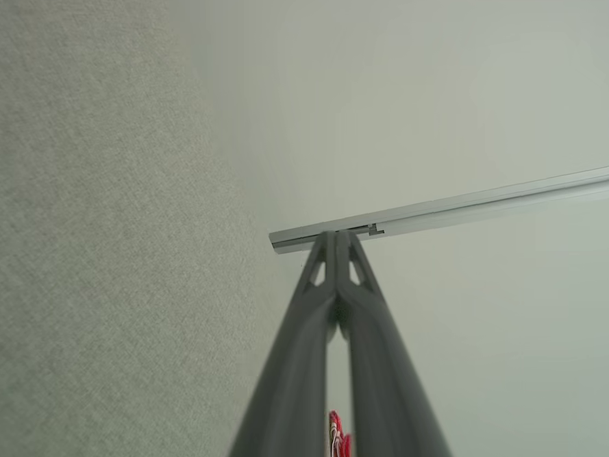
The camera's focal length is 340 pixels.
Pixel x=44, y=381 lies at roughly 0.164 m from the camera.
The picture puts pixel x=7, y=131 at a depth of 0.168 m.
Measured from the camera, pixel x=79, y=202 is 0.196 m away.
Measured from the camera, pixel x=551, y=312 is 0.750 m away.
